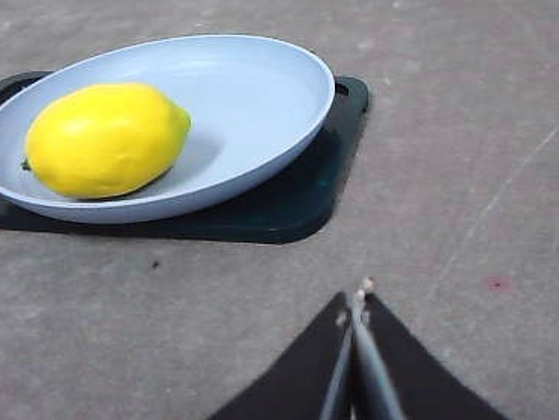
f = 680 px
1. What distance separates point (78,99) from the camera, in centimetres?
about 34.7 cm
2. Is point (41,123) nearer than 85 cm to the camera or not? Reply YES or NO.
YES
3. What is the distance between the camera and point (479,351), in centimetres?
about 26.2 cm
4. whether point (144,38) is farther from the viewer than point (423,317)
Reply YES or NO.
YES
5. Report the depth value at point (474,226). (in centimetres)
about 31.9 cm
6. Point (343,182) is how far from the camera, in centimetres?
about 36.5 cm
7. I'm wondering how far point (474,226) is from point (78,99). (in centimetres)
about 20.3 cm
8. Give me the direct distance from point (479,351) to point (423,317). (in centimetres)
about 2.8 cm
